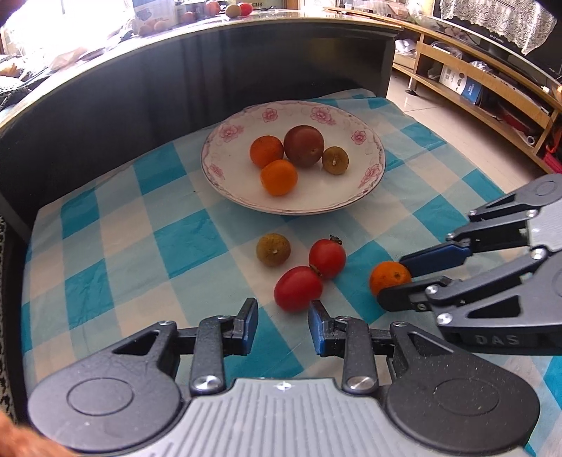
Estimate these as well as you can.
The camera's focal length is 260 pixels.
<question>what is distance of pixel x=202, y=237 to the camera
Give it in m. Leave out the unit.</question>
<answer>0.223</answer>
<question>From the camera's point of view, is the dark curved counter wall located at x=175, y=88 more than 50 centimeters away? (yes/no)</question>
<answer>no</answer>
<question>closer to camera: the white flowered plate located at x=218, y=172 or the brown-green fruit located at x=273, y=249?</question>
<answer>brown-green fruit</answer>
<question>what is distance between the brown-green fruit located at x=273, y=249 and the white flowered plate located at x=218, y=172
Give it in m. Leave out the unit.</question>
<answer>0.101</answer>
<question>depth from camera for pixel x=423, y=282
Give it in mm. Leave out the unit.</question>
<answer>136</answer>
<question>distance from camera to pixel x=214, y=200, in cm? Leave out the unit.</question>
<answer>24.6</answer>
